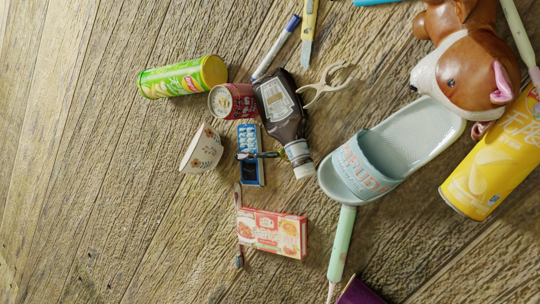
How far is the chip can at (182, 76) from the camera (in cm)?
81.9
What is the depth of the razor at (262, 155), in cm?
71.6
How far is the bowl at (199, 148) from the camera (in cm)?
79.5
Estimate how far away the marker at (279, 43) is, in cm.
70.0
